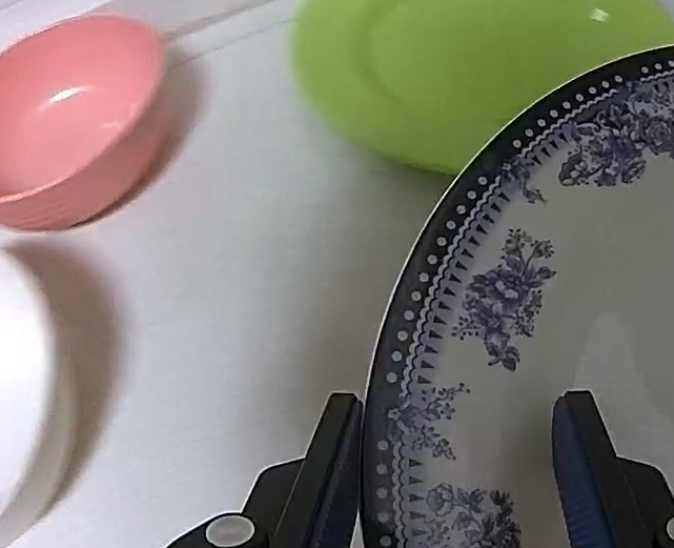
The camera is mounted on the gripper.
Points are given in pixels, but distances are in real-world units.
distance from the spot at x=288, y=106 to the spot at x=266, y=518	0.27 metres
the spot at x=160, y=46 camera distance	0.29 metres
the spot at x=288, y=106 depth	0.33 metres
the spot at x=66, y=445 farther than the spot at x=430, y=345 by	0.10 metres
